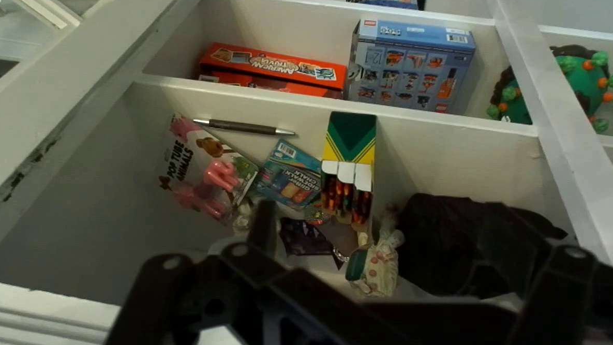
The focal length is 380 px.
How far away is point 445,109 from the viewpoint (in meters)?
0.704

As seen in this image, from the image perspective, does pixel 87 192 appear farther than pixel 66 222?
Yes

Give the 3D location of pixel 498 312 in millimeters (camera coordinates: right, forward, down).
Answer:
(47, 93, 34)

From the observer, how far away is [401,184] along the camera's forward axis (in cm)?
54.4

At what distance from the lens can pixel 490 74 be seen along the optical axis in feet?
2.307

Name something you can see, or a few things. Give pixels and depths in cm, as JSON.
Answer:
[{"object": "chalk pack", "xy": [290, 174], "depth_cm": 52.1}]

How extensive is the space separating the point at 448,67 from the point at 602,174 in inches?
12.86

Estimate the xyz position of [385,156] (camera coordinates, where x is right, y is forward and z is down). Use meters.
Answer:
(0.106, 0.509, -0.022)

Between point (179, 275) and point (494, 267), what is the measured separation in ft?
0.385

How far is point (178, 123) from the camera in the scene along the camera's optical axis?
51.6 centimetres

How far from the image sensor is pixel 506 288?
52.7 centimetres

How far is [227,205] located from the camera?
0.590 meters

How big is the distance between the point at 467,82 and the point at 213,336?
26.06 inches

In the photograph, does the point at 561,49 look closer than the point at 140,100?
No

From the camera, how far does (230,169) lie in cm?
52.5

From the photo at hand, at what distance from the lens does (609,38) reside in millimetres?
628

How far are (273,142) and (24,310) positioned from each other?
1.083 ft

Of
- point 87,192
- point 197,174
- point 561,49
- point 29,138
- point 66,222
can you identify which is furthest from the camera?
point 561,49
